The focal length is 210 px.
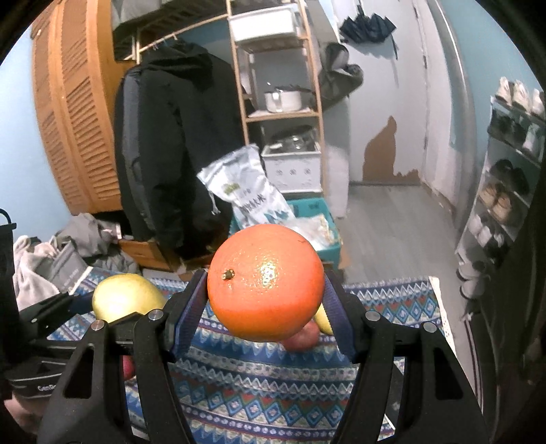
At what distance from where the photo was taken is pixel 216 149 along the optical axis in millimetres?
685

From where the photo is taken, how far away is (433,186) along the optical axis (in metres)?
1.32

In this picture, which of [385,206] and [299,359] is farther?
[385,206]

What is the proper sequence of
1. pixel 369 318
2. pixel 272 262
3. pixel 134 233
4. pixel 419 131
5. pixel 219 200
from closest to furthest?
pixel 369 318
pixel 272 262
pixel 219 200
pixel 134 233
pixel 419 131

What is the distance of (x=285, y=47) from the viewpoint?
712 mm

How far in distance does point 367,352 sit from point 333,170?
1.15 metres

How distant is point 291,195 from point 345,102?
0.58 m

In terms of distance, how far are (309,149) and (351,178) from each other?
930mm

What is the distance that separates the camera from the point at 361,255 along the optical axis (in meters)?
1.00

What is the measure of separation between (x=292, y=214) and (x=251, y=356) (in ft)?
1.67

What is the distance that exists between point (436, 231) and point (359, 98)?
1063 mm

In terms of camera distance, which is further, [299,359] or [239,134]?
[239,134]

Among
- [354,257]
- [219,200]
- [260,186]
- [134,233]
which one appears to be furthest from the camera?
[354,257]

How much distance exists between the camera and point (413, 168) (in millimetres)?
1429

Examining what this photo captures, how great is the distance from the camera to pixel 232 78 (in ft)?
2.63

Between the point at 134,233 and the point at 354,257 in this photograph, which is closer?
the point at 134,233

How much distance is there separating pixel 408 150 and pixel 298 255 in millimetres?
1815

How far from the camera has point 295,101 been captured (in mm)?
714

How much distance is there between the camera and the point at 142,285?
149mm

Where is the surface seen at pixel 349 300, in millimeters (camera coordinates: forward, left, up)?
(82, -37, -35)

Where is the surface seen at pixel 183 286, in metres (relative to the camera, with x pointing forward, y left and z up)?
(0.512, 0.214, -0.174)

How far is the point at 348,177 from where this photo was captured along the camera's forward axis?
3.673ft

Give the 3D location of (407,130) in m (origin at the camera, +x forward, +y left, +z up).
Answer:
(1.265, -1.128, 0.709)
